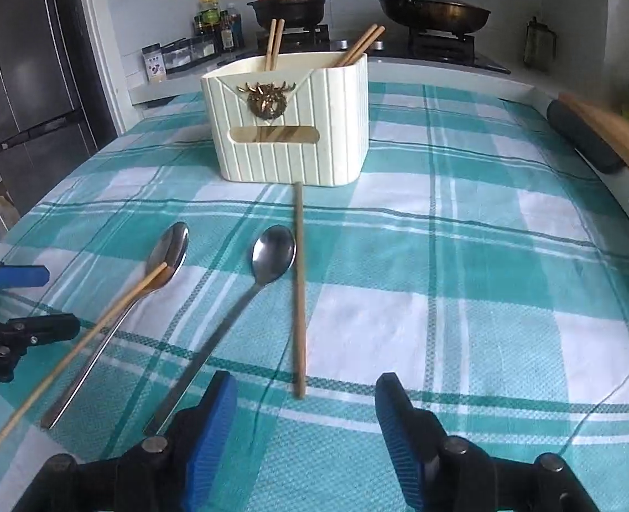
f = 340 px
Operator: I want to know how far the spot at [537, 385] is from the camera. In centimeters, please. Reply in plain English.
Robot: Roughly 16.7 cm.
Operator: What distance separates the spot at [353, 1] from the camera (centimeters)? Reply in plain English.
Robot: Estimated at 98.9 cm.
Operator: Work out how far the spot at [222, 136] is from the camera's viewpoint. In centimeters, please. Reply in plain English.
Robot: Roughly 34.0 cm from the viewpoint.
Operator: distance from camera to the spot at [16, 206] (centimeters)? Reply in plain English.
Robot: Depth: 122.9 cm.
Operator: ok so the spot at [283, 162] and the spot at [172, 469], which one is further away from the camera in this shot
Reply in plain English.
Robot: Looks like the spot at [283, 162].
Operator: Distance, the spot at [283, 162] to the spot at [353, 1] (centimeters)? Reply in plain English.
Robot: I get 107.6 cm.
